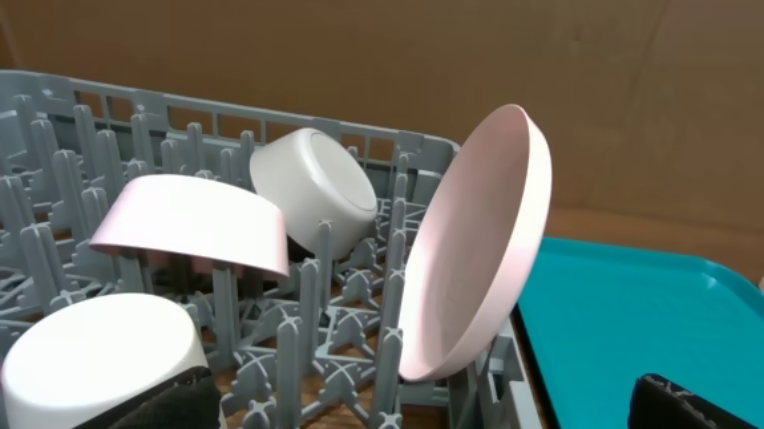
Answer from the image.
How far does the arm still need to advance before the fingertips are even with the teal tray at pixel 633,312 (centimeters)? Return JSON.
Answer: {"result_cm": 28.7}
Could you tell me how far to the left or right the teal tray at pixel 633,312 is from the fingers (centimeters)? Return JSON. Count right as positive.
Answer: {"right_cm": 20.8}
